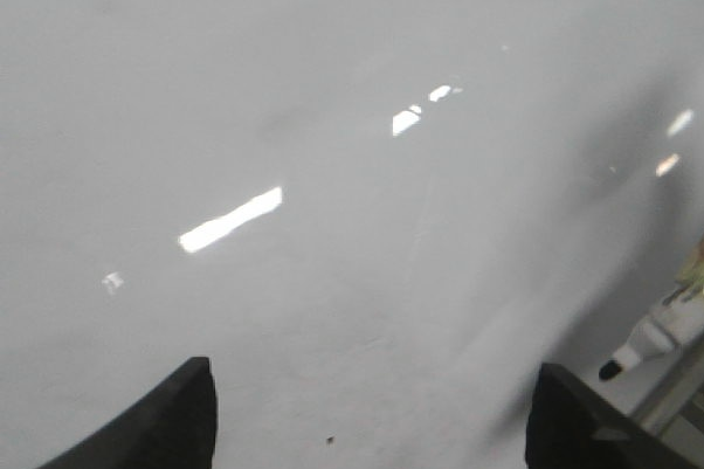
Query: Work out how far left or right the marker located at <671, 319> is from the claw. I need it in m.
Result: Right by 0.102 m.
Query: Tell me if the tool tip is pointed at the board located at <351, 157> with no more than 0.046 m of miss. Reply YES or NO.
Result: YES.
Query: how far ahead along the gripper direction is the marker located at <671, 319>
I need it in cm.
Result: Approx. 7.7 cm.
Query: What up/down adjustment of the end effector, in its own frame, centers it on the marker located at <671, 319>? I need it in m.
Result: Down by 0.024 m.
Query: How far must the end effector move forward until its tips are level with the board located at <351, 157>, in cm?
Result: Approx. 11.9 cm.
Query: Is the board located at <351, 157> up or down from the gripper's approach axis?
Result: Up.
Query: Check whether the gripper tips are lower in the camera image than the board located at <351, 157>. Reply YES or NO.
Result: YES.
